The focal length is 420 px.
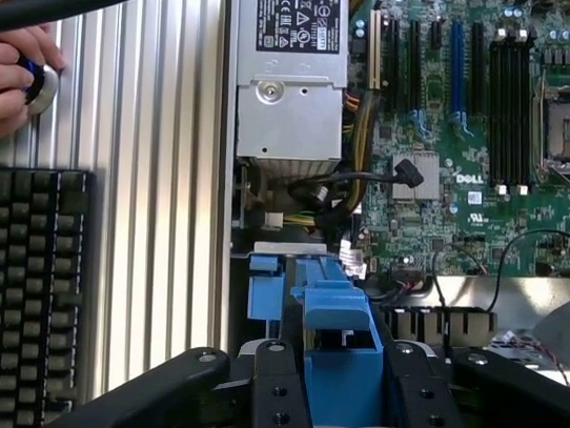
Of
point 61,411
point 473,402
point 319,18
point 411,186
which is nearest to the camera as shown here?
point 473,402

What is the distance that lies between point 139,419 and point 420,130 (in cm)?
37.2

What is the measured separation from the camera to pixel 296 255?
0.259 m

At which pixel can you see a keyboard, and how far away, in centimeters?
(21, 302), 38.2 centimeters

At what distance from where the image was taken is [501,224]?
1.296ft

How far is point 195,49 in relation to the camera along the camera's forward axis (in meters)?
0.428

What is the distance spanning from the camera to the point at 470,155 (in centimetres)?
39.7

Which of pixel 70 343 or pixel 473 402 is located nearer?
pixel 473 402

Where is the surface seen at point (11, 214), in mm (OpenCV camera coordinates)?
(-254, 0, 389)

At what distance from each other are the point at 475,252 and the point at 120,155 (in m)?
0.366

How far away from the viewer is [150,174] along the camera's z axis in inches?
16.64

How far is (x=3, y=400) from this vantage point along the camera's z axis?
377 millimetres

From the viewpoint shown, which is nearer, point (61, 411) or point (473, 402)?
point (473, 402)

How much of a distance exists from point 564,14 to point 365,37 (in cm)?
20.4

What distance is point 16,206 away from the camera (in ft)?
1.266

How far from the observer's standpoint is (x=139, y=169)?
42.3 cm

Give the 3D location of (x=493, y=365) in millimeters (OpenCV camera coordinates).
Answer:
(52, 38, 101)

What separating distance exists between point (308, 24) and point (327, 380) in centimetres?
21.3
